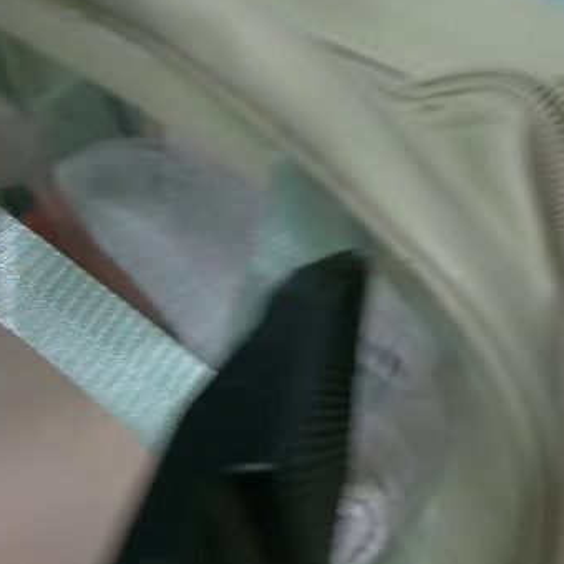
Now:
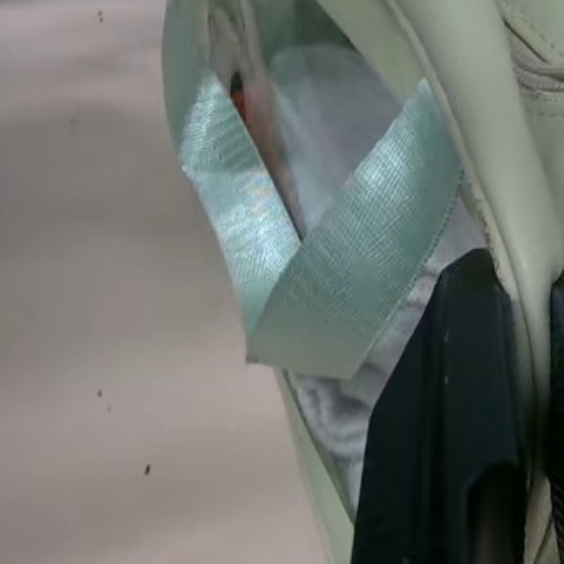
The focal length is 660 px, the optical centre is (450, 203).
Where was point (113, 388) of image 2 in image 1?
out of view
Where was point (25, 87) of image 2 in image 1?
out of view
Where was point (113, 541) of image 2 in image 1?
out of view
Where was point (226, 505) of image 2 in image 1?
out of view
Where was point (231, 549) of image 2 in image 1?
out of view
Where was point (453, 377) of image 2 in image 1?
on the gripper
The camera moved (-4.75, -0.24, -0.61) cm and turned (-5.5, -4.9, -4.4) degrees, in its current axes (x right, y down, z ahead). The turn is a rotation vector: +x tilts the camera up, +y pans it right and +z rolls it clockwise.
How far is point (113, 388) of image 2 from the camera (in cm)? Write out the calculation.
In image 1: out of view, so can't triangulate
Depth by eye ≈ 20.9 cm
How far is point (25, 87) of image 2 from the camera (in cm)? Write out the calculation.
In image 1: out of view, so can't triangulate
Depth by eye ≈ 30.2 cm
